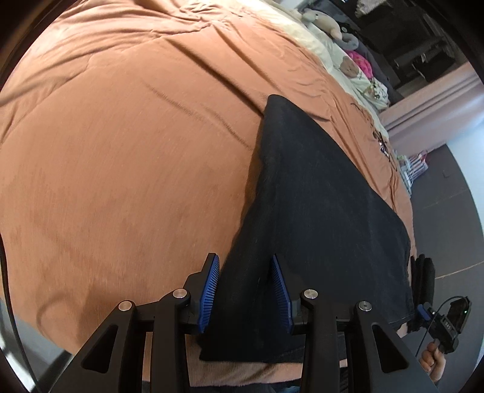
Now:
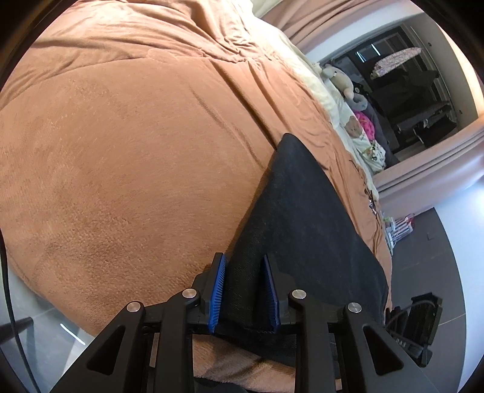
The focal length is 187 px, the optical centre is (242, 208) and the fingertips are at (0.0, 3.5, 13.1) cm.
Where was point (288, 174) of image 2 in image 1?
[281, 153]
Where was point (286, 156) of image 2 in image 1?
[275, 127]
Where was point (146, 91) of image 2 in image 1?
[92, 109]
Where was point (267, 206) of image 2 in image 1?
[261, 203]
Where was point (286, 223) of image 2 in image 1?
[287, 213]
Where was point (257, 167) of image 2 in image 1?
[242, 147]
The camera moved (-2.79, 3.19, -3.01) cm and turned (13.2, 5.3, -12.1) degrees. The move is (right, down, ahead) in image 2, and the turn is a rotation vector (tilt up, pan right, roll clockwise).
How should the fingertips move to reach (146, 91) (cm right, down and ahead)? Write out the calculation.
Match in image 1: (92, 109)
Lens distortion: too large to triangulate
Depth by eye ≈ 14.8 cm
Right of the camera ≈ -10.2 cm
Down from the camera ≈ -12.4 cm
Offset = (right, down, depth) - fingertips = (-10.2, -12.4, 14.8) - (0.0, 3.5, 13.1) = (-10.2, -15.9, 1.7) cm
Is that point where the fingertips would close? no
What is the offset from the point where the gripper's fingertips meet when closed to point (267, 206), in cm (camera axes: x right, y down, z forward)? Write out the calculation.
Match in image 1: (261, 203)
Lens distortion: small
Without the rotation = (261, 203) rotated by (-13.2, -5.3, 12.1) degrees = (240, 249)
Disparity in y = 249 - 206 = 43 px
Pixels from centre = 249 - 208 = 41 px
Depth = (focal length * move down - pixels from centre * move ahead) / disparity = (187 * 3.19 - 41 * (-3.01)) / 43 = (596.53 - (-123.41)) / 43 = 719.94 / 43 = 16.7 cm
Right of the camera = (x - centre x) * depth / focal length = (267 - 242) * 16.7 / 187 = 2.2 cm
Down from the camera = (y - centre y) * depth / focal length = (206 - 208) * 16.7 / 187 = -0.2 cm
Offset = (right, down, depth) - fingertips = (2.2, -0.2, 16.7) - (0.0, 3.5, 13.1) = (2.2, -3.7, 3.6) cm
Is that point where the fingertips would close? no
